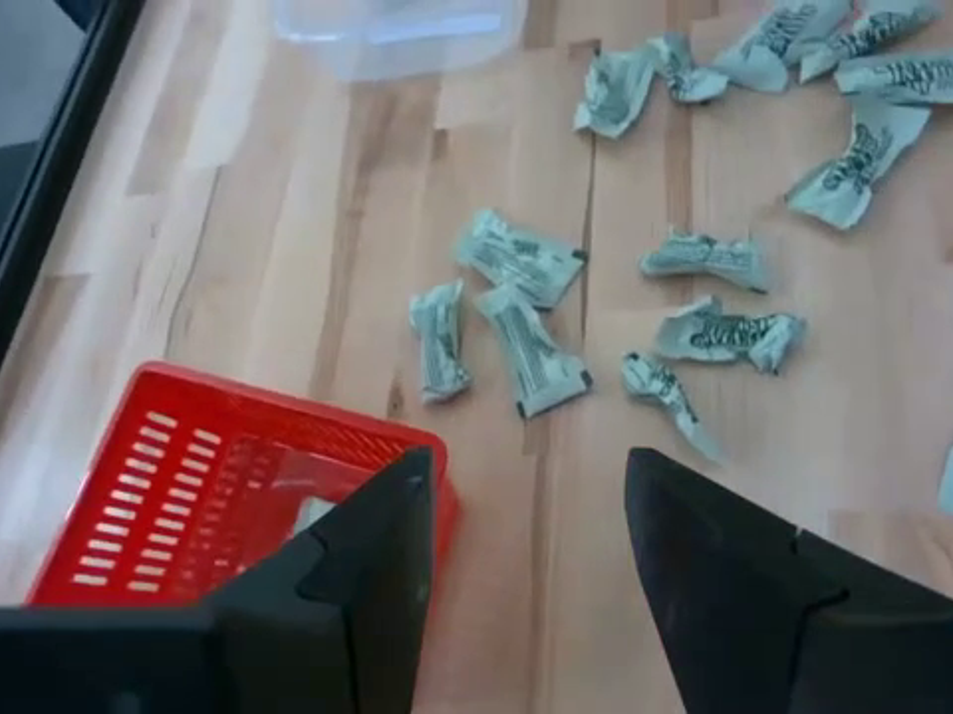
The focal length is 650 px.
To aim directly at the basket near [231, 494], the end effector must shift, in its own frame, down.
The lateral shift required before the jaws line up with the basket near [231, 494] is 4.8 inches to the left.
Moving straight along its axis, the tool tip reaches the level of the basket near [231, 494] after 6.3 inches.
